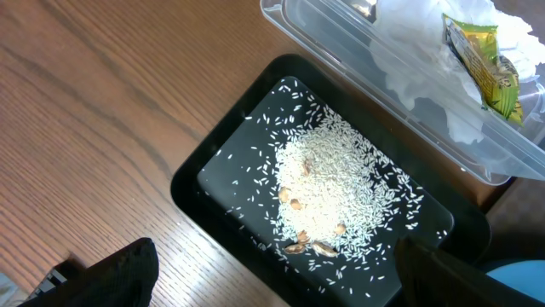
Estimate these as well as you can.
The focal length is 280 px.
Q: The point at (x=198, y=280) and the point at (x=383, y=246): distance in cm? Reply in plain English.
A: They're about 20.6cm apart.
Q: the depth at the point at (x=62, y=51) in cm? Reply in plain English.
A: About 30.9cm.
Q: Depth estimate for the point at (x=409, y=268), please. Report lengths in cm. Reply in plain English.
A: Approximately 8.8cm.
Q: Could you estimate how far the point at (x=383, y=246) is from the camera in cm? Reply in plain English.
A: The depth is 29.8cm.
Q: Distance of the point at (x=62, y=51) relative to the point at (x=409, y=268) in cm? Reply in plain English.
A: I get 39.0cm.
